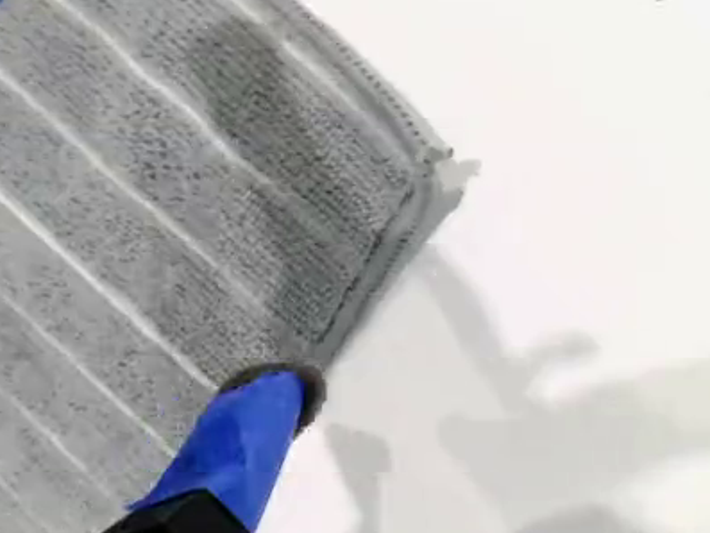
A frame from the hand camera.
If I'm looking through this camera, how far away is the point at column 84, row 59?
Depth: 18.8cm.
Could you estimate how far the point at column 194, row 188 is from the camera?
It's 18.3cm away.
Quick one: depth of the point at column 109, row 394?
20.7cm from the camera.
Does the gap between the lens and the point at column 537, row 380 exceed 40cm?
No
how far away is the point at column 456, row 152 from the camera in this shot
I'd estimate 15.9cm.
